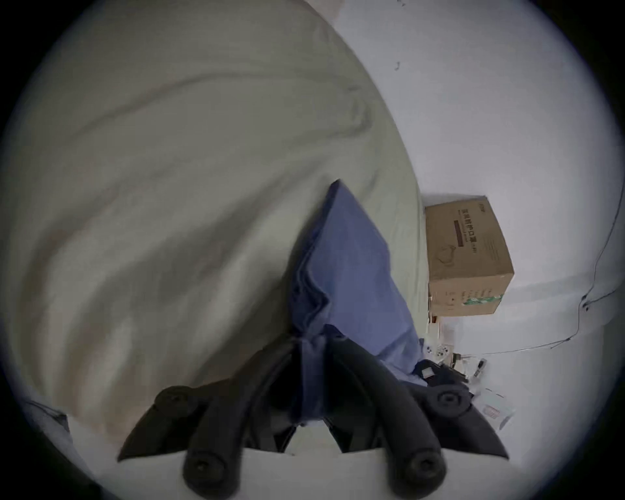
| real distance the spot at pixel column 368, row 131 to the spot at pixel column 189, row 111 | 0.315 metres |
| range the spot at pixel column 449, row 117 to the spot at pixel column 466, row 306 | 1.103 metres |
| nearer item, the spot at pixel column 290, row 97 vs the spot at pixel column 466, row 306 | the spot at pixel column 290, row 97 |
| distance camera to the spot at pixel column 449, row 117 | 0.625 metres |
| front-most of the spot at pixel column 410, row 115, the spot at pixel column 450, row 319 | the spot at pixel column 410, row 115 |
